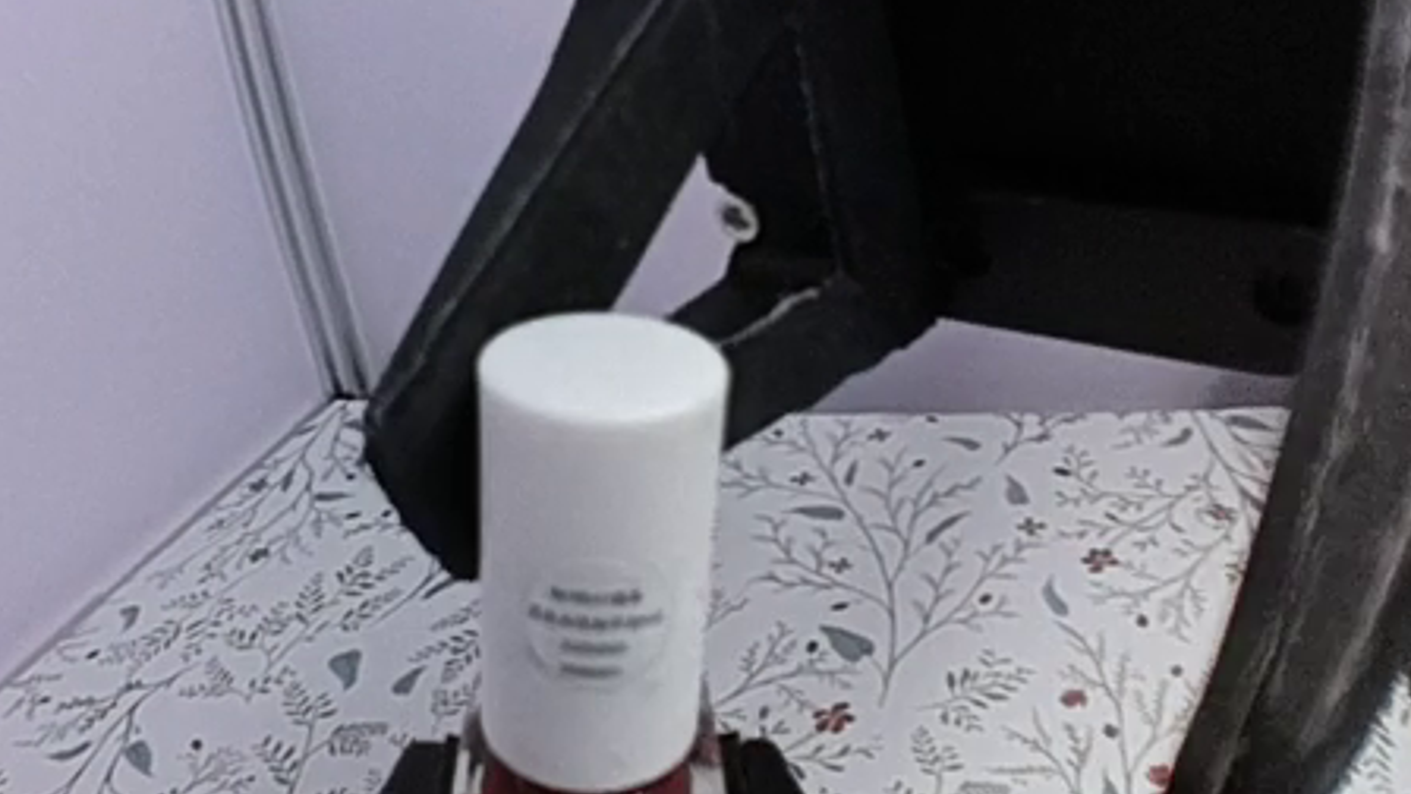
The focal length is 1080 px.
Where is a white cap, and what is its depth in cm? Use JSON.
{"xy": [606, 408], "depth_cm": 6.0}
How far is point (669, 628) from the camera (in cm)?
6.5
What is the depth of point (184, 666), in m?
0.533
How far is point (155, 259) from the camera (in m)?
0.715
